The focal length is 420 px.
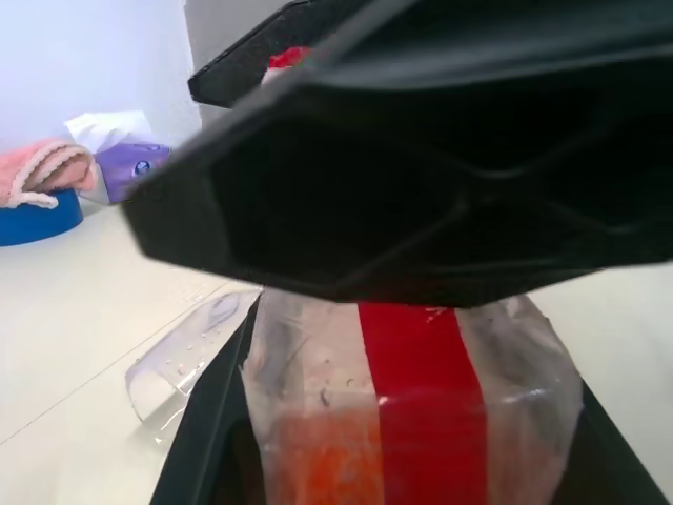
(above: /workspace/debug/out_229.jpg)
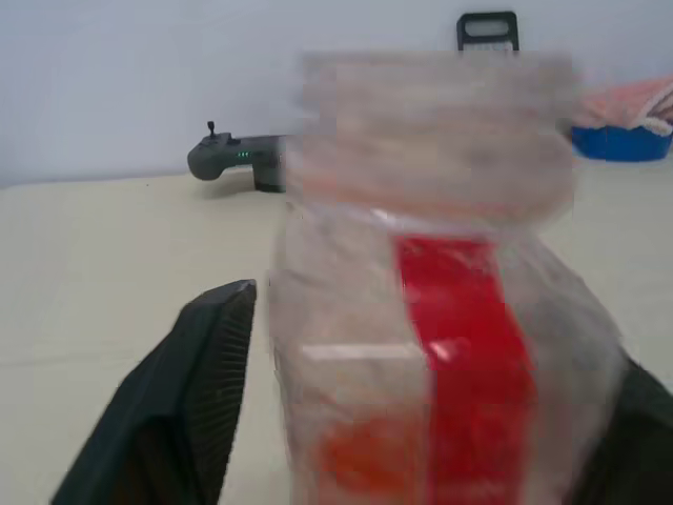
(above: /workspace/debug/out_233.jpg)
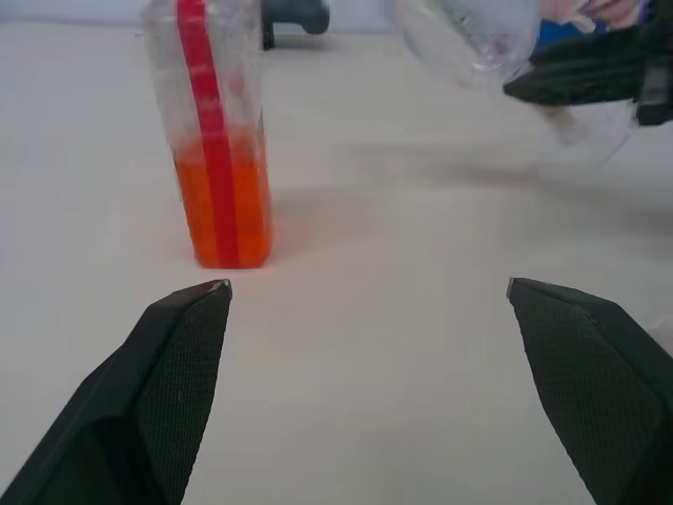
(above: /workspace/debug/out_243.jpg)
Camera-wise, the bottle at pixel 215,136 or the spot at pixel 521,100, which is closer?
It looks like the bottle at pixel 215,136 is nearer.
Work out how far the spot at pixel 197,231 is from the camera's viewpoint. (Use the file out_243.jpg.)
I'd say 222 mm.
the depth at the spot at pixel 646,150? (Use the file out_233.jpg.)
That's 524 mm.
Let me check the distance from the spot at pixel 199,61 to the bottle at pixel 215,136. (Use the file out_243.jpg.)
Around 33 mm, point to point.
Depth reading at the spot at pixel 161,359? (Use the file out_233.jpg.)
65 mm.
